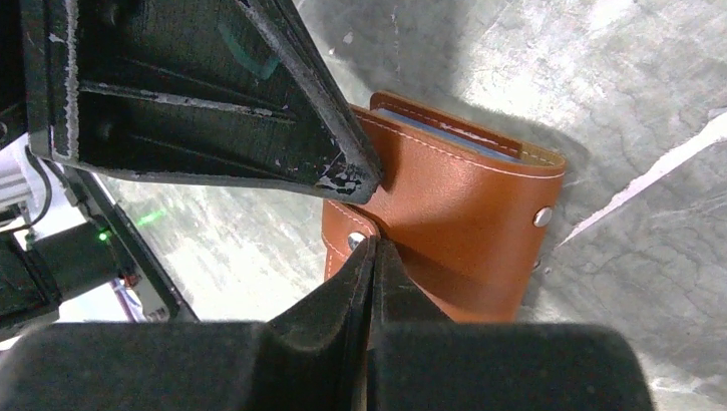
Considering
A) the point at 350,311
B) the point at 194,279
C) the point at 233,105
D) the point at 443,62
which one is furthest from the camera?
the point at 194,279

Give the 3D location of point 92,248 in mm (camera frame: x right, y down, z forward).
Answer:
(-250, 39, 419)

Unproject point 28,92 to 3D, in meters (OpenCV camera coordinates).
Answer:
(-0.072, -0.024, 0.098)

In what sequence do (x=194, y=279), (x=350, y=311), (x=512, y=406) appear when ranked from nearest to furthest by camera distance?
(x=512, y=406)
(x=350, y=311)
(x=194, y=279)

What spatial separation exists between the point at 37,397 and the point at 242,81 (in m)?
0.094

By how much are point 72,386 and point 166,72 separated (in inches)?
3.74

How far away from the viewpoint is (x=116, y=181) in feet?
1.336

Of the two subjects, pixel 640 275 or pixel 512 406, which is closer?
pixel 512 406

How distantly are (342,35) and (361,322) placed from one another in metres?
0.112

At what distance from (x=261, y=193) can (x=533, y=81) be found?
164 millimetres

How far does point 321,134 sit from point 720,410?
13.7cm

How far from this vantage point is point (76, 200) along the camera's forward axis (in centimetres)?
45.7

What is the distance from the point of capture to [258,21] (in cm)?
9.7

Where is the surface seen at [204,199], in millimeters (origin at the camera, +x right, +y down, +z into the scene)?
(-104, -4, 293)

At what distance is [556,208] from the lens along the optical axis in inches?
4.98

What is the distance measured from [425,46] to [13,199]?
81.5cm

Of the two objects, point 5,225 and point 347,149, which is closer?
point 347,149

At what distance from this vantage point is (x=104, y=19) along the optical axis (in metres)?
0.097

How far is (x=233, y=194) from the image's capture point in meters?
0.263

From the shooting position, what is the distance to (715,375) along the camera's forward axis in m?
0.113

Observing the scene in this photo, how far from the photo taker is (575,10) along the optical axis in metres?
0.103

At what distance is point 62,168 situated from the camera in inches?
18.70
